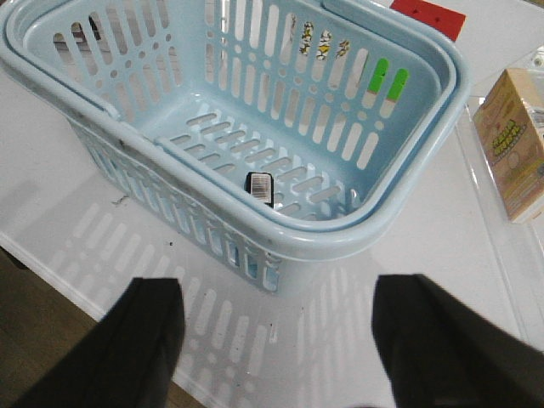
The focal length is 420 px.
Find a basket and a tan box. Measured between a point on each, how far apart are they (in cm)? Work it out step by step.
Basket: at (333, 97), depth ≈ 40.9 cm
Tan box: at (508, 121), depth ≈ 46.4 cm
Difference in the image plane ≈ 20.1 cm
Depth difference = 46.4 - 40.9 = 5.5 cm
Straight-line distance = √(difference in the image plane² + depth difference²) = √(20.1² + 5.5²) = 20.8 cm
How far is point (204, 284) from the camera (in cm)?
39.9
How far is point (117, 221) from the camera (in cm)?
42.7
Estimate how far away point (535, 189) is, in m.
0.42
